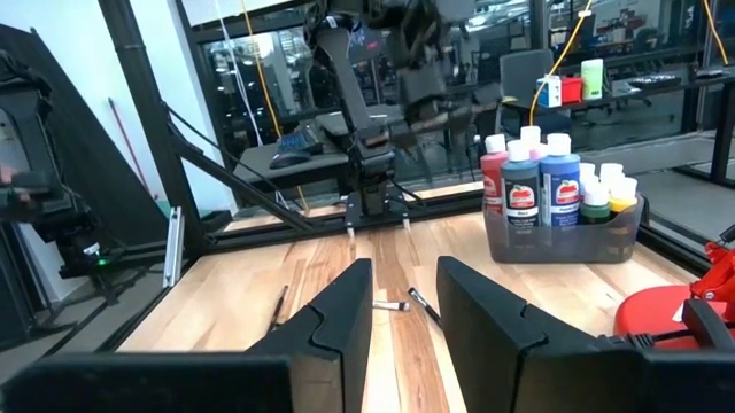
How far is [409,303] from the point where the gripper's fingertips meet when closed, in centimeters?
38.4

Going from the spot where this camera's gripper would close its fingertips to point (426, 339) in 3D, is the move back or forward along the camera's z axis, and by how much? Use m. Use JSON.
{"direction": "forward", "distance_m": 0.299}

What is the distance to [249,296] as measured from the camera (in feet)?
1.832

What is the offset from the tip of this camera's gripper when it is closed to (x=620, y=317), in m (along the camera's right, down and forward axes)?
(0.228, 0.089, 0.249)

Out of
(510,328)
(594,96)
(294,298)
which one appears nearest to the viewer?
(510,328)

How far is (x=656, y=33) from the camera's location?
11.069 feet

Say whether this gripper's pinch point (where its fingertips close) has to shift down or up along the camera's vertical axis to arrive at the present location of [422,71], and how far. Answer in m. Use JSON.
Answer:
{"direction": "up", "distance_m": 0.180}

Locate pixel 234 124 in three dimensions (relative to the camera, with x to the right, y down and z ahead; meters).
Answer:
(-1.357, -0.793, 3.602)

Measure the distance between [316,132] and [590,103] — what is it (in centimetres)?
162.6

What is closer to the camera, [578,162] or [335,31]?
[578,162]

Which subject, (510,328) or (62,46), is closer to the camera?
(510,328)

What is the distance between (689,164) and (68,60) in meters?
4.976

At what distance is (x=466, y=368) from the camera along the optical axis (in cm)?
8.2

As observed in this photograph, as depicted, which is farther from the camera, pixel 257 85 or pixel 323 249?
pixel 257 85

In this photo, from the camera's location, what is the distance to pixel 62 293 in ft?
8.281

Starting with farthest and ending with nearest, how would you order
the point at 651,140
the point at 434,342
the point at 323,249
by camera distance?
the point at 651,140 > the point at 323,249 > the point at 434,342

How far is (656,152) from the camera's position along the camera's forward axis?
3355 mm

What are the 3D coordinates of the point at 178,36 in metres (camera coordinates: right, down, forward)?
(-1.674, -1.451, 3.149)

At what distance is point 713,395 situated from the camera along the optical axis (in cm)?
3.6

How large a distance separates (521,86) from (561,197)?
9.616ft

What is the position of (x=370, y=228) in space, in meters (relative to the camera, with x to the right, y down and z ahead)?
(-0.009, 0.044, 0.723)

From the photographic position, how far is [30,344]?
7.222ft

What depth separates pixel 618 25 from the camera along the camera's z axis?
3.386m

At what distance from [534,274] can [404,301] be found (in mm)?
176

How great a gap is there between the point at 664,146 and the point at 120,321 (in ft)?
14.100

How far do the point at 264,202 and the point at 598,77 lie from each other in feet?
7.001

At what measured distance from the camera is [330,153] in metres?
1.153
